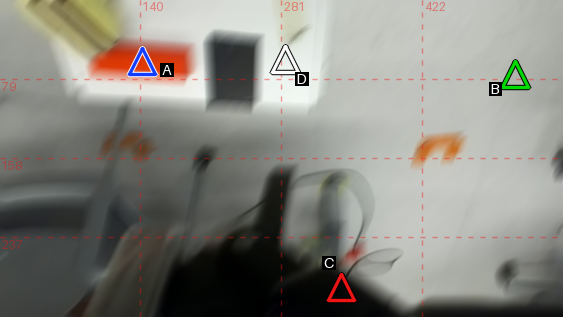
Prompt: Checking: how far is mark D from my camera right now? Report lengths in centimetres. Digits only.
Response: 51

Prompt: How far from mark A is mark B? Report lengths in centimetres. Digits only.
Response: 124

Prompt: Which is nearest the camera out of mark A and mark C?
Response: mark C

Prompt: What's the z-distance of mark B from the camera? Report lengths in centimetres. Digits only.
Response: 144

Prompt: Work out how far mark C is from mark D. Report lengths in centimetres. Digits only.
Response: 44

